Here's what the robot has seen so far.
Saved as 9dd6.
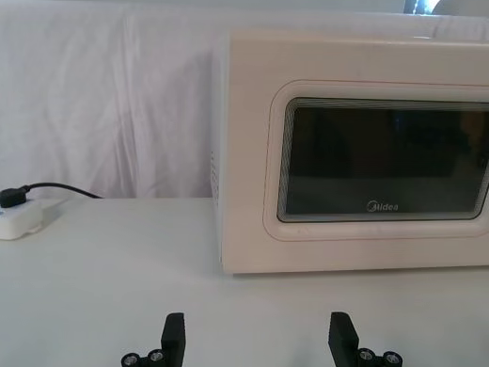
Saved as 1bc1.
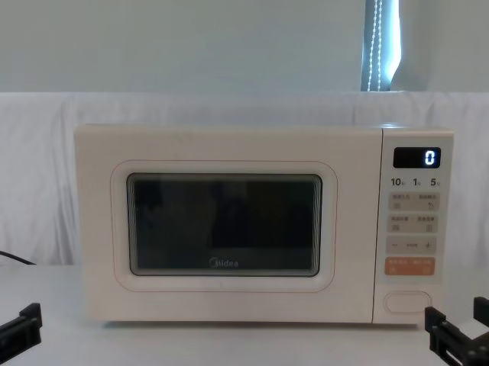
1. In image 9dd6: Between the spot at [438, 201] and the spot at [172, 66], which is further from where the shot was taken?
The spot at [172, 66].
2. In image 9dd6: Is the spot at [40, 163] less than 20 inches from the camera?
No.
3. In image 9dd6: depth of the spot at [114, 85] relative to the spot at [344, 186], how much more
9.6 inches.
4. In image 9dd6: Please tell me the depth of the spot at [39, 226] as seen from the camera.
19.9 inches.
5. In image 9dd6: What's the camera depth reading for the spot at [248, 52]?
12.3 inches.
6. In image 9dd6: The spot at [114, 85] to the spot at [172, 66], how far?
4.0 inches.
